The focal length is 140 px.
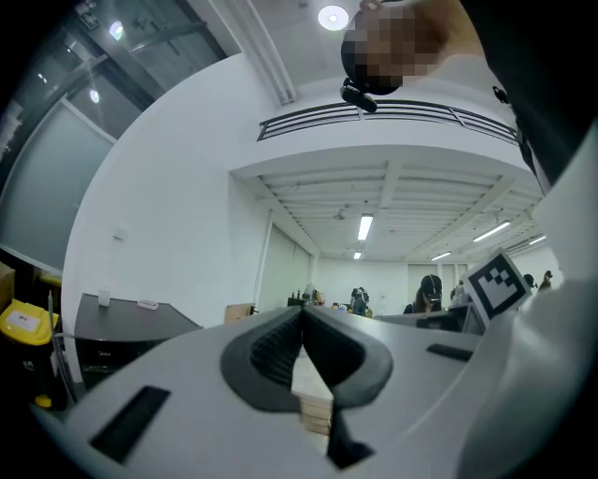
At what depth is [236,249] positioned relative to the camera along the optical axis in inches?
70.56

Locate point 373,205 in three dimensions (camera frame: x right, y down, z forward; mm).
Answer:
(1284, -587, 2275)

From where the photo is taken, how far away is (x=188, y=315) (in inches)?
42.64

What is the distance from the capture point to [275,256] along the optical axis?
122.15 inches

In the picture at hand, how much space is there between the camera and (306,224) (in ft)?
11.543

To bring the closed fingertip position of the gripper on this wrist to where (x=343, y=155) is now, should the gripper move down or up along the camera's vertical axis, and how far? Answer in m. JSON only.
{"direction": "up", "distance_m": 0.841}

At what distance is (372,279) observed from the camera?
17.697 ft

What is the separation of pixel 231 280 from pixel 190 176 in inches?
51.45

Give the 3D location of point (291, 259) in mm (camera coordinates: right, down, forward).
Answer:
(-235, 605, 4024)

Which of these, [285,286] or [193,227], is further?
[285,286]

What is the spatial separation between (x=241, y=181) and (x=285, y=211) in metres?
1.275

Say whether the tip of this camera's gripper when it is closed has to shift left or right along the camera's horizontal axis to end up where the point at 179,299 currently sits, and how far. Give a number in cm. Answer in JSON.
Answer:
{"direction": "left", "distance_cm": 114.3}

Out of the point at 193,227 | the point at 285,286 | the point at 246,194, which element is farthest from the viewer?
the point at 285,286

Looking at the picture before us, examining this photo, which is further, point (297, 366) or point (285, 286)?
point (285, 286)

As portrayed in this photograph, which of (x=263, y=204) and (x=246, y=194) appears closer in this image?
(x=246, y=194)

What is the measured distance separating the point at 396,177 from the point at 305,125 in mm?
1384

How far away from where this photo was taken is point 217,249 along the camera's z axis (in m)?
1.485

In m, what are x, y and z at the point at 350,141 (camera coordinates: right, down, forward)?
(0.458, -0.878, 1.085)

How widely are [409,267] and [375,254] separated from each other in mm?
1927

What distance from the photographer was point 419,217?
2.297 meters

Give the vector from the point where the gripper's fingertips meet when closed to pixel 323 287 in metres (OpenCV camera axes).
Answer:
(0.995, 2.028, 5.631)

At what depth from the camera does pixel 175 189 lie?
0.979 metres

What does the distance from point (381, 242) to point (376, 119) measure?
3452 mm

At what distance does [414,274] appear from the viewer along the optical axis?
5043mm

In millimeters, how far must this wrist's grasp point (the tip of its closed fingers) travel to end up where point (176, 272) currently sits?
1479

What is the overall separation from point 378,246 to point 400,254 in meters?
1.503

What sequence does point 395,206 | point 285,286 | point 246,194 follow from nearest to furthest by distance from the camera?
point 246,194 < point 395,206 < point 285,286
